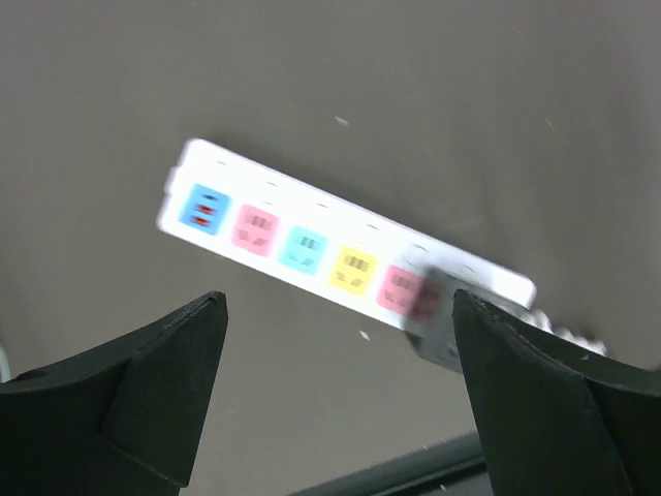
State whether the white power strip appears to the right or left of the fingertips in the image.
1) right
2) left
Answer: 2)
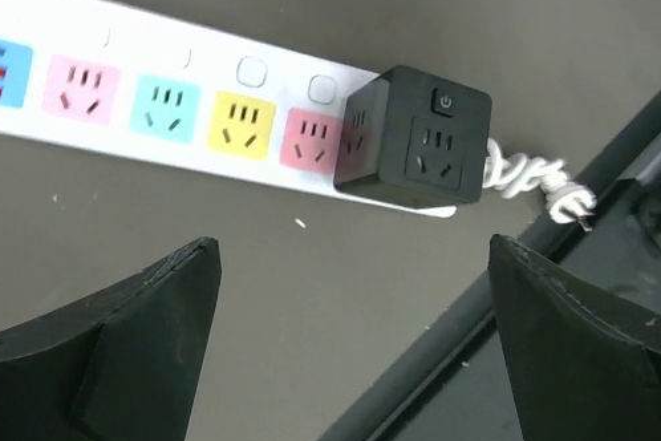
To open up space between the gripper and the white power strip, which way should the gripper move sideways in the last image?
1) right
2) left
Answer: 1)
